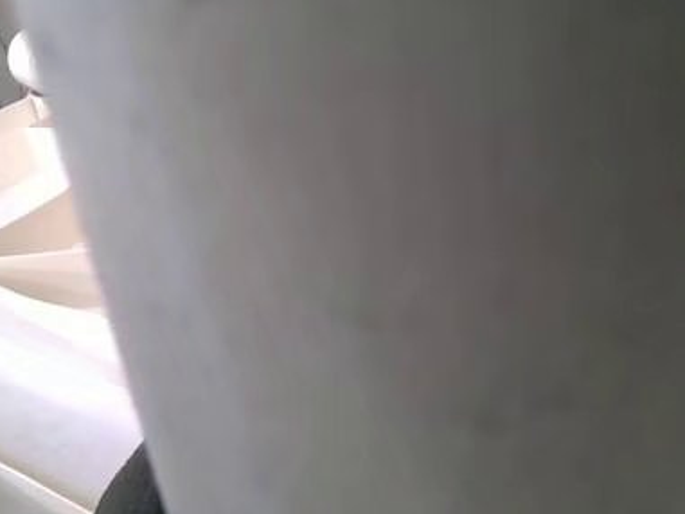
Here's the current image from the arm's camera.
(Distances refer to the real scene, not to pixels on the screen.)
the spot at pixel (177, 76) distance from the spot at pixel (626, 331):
33 millimeters
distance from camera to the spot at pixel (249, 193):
48 millimeters
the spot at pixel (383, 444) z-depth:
53 millimeters
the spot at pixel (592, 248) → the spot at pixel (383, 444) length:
20 millimeters
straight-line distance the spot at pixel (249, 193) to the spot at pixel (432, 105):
13 millimeters
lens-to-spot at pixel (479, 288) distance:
47 millimeters
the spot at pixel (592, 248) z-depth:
45 millimeters
